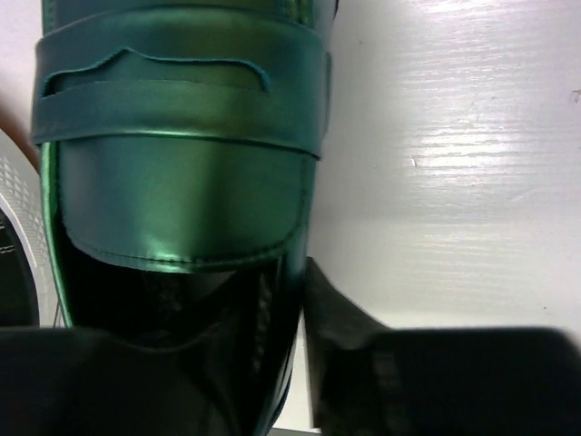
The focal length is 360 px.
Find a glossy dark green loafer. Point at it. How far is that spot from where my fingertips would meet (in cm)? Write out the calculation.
Where the fingertips would meet: at (279, 267), depth ~ 14.9 cm
Glossy dark green loafer: at (180, 118), depth ~ 8.6 cm
Ahead = object depth - fingertip depth = 8.6 - 14.9 = -6.3 cm
Right of the fingertips ~ -2.2 cm
Down from the fingertips ~ -4.4 cm
Distance = sqrt(ahead**2 + right**2 + down**2) = sqrt((-6.3)**2 + (-2.2)**2 + (-4.4)**2) = 8.0 cm
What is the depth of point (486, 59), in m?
0.14
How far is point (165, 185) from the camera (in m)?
0.09
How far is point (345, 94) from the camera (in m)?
0.15
